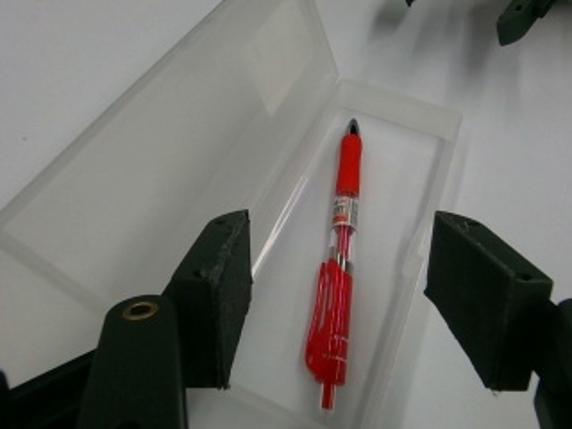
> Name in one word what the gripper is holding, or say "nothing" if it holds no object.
Nothing
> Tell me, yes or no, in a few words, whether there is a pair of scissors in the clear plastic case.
No, there are no scissors.
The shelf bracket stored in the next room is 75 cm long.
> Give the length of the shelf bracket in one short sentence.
The shelf bracket is 75 cm long.
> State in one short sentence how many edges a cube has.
A cube has twelve edges.
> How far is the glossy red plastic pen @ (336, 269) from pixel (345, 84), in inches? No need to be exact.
The actual distance between the glossy red plastic pen @ (336, 269) and pixel (345, 84) is close to 5 inches.
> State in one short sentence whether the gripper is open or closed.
The gripper is open.
